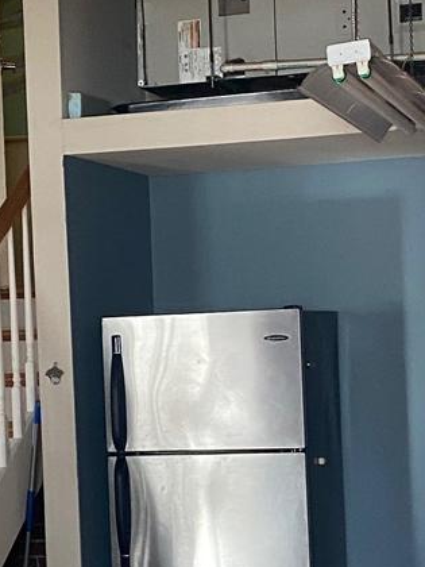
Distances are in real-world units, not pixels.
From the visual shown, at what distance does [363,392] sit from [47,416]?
1.31 metres

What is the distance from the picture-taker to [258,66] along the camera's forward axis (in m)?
3.99

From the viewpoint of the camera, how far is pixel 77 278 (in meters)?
5.23

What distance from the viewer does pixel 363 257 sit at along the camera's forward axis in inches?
225

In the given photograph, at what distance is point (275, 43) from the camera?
546 centimetres

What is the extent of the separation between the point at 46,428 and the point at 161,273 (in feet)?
3.56

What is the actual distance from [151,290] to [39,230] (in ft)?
2.99

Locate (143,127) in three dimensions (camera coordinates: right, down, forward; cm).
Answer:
(-25, -56, 514)

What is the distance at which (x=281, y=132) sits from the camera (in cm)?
499

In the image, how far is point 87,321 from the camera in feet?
17.4

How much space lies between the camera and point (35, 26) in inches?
204

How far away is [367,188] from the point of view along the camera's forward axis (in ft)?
18.8

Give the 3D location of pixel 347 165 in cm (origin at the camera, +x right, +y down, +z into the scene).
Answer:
(54, -47, 576)

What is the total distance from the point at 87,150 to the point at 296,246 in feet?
3.48

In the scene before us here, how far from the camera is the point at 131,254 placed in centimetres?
579

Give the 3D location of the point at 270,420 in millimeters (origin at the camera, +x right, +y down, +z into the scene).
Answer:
(209, 493, 5107)

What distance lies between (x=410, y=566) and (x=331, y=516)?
43cm

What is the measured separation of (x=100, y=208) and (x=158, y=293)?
0.64 meters
